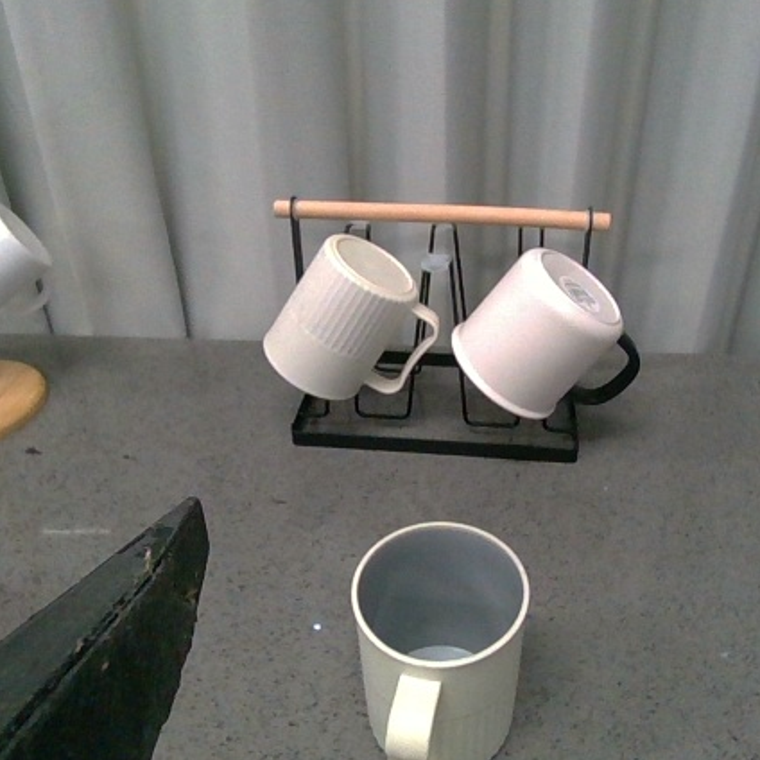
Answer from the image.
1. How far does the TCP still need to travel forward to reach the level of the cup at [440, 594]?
Roughly 19.4 cm.
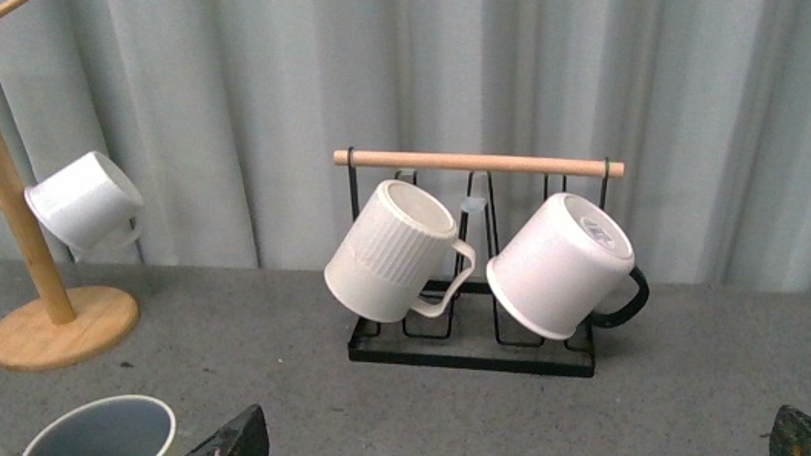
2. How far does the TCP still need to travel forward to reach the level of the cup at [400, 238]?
Roughly 35.8 cm.
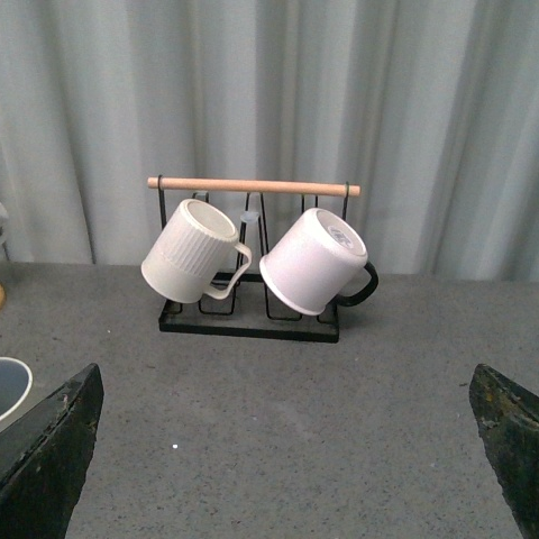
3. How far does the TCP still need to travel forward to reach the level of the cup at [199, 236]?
Roughly 35.8 cm.
